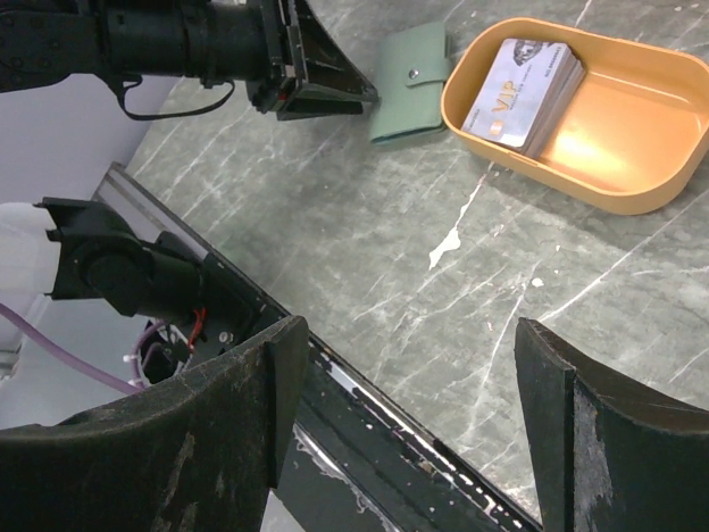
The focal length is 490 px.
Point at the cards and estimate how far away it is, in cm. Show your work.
Position in the image: (531, 80)
Edges: (501, 145), (551, 43)
Apparent size = √((551 − 501)² + (145 − 43)²) = 114 px
Actual size ≈ 8.6 cm
Depth = focal length × actual size / apparent size = 490 × 8.6 / 114 = 37.0 cm
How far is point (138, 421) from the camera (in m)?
0.076
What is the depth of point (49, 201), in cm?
40.0
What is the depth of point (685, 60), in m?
0.303
